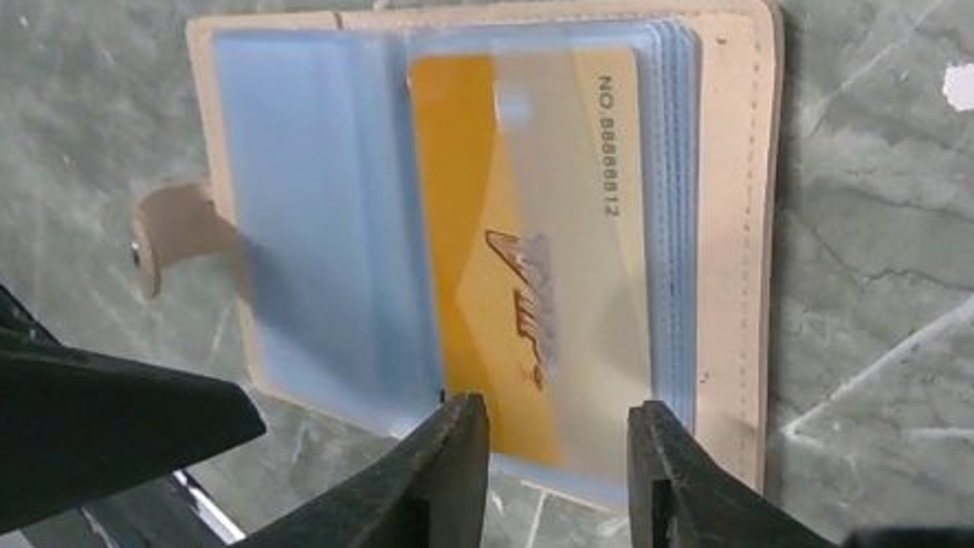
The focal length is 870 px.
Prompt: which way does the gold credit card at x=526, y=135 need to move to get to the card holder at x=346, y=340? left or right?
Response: left

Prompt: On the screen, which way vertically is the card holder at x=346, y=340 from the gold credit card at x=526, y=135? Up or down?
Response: down

